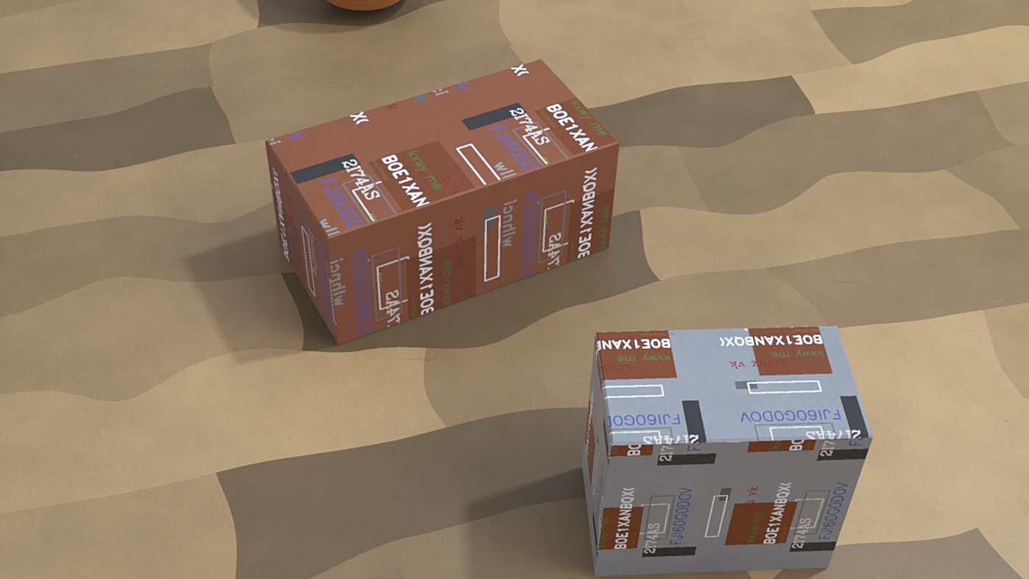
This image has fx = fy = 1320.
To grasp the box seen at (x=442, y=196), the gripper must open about 9 centimeters.
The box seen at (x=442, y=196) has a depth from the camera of 55 centimeters.
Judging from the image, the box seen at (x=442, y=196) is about 16 centimeters long.
